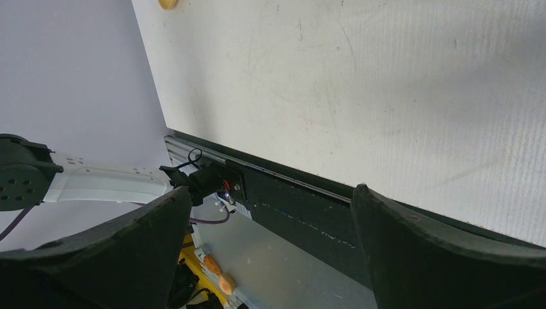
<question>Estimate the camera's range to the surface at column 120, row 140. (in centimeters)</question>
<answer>Around 77.2 centimeters.</answer>
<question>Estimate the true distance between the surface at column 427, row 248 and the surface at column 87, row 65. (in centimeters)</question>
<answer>The distance is about 82.9 centimeters.</answer>
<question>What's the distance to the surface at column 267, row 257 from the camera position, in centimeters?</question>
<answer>It's about 62.5 centimeters away.</answer>
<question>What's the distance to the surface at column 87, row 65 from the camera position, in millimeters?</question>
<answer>Roughly 685 millimeters from the viewpoint.</answer>
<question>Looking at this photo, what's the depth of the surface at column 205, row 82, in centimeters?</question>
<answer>Maybe 55.6 centimeters.</answer>
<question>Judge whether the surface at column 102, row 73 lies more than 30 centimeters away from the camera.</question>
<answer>yes</answer>
